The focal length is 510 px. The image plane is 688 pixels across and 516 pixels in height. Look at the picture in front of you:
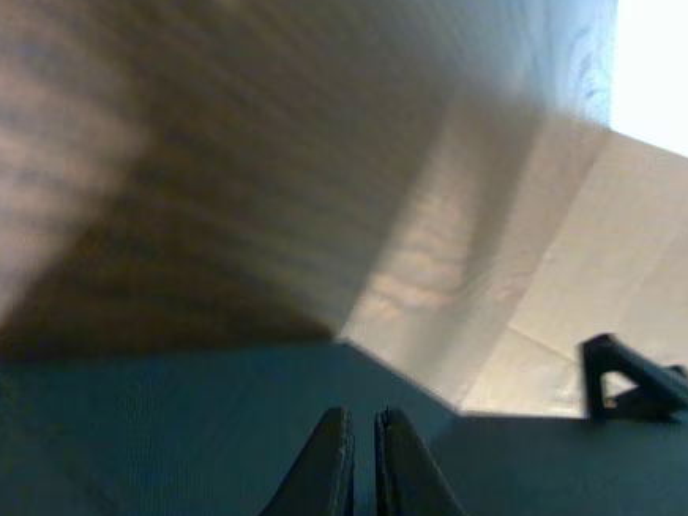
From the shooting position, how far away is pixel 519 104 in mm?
381

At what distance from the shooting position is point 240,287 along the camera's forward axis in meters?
0.203

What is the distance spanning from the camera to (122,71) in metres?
0.121

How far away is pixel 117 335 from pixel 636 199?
940 mm

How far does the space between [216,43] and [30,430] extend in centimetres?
10.6

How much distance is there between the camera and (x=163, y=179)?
14.6 cm

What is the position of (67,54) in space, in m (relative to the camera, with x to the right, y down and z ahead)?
(-0.058, -0.043, 0.109)

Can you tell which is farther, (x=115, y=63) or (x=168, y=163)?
(x=168, y=163)

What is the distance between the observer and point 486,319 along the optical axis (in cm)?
74.2

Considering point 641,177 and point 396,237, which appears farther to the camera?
point 641,177

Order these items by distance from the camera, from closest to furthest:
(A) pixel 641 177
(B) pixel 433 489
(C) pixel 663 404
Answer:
(B) pixel 433 489
(C) pixel 663 404
(A) pixel 641 177

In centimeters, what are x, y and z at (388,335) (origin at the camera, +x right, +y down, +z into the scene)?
(3.5, 5.9, 39.2)

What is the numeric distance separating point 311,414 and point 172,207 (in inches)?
3.41

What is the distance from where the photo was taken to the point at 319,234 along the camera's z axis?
0.232m

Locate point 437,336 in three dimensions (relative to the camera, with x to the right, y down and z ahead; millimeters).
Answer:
(98, 82, 532)

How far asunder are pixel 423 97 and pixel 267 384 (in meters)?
0.154

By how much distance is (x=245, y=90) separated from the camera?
15.5 cm

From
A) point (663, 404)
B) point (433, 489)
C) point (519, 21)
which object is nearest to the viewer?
point (433, 489)

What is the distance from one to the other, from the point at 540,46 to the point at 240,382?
1.031 ft

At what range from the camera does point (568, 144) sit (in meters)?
0.615

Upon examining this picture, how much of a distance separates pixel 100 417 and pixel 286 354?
10.9 cm

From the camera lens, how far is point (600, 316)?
2.951 feet

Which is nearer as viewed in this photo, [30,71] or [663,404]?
[30,71]
